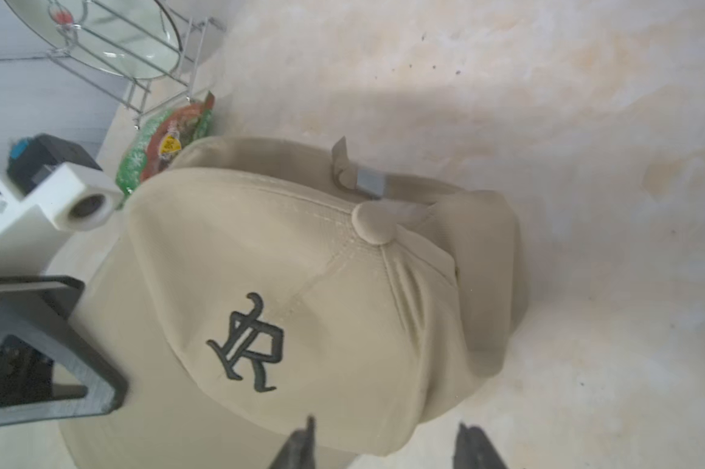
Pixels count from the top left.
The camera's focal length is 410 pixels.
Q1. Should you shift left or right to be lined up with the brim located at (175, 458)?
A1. left

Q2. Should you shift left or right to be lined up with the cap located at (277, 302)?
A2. left

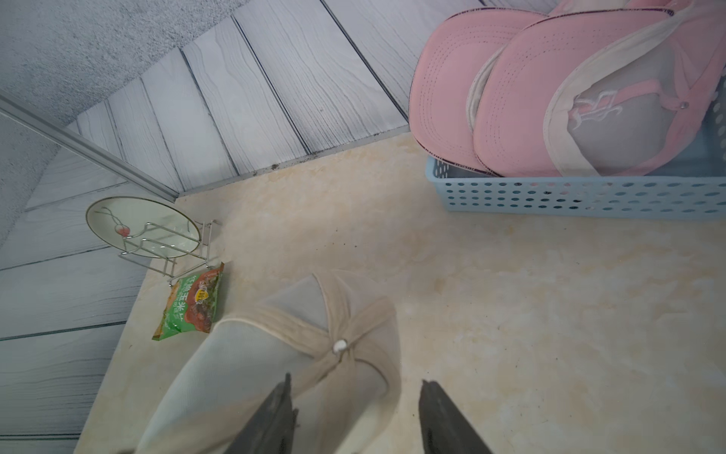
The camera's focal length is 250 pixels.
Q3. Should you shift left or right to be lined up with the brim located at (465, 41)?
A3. right

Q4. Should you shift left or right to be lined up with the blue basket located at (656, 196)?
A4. right

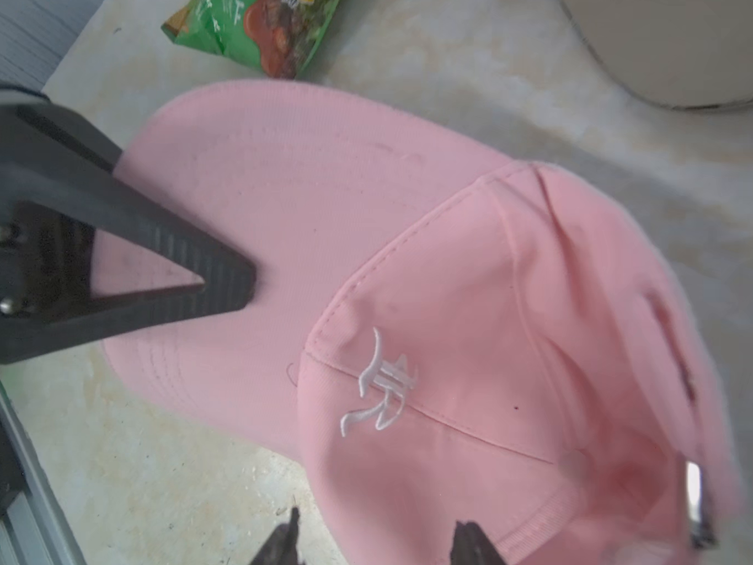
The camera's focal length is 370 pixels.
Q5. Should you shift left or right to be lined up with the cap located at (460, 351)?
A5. right

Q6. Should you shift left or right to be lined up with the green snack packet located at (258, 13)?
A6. left

